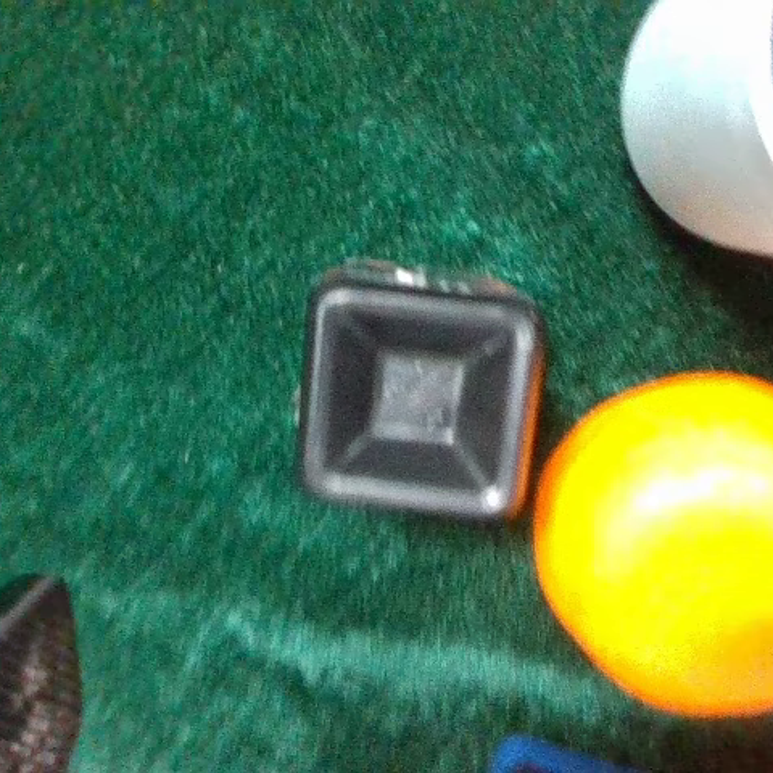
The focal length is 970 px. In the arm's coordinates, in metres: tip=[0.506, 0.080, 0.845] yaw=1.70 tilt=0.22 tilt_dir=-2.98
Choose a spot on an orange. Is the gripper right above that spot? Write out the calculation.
Orange: pixel (701, 506)
Where the gripper would land: (438, 520)
Gap right in the image ≈ 0.051 m
Gap up in the image ≈ -0.004 m
Image right, in the arm's axes = (cos(yaw), sin(yaw)) = (cos(1.70), sin(1.70)) = (-0.129, 0.992)
Image up, in the arm's axes = (-sin(yaw), cos(yaw)) = (-0.992, -0.129)
Move = gap right · image right + gap up · image up = 0.051 · (-0.129, 0.992) + (-0.004) · (-0.992, -0.129) = (-0.003, 0.051) m
Target = tip + move = (0.506, 0.080) + (-0.003, 0.051) = (0.503, 0.131) m
Distance to move = √((-0.003)² + 0.051²) = 0.051 m
Lined up (within 0.02 m)? 0.051 ≥ 0.02, so no
